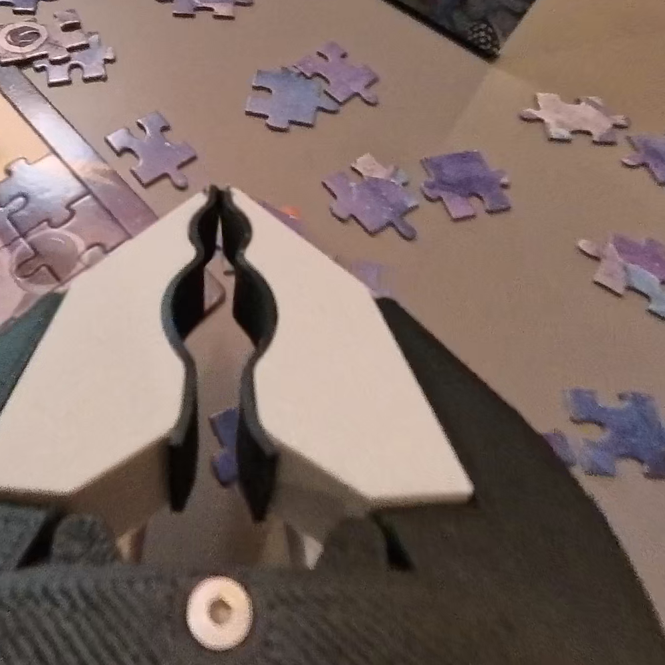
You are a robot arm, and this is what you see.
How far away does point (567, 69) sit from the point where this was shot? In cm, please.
27.8 centimetres
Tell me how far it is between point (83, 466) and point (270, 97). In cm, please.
20.9 centimetres
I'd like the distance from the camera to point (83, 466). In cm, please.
6.5 centimetres
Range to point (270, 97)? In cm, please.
23.3 centimetres
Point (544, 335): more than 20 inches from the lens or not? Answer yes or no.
No
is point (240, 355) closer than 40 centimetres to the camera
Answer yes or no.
Yes
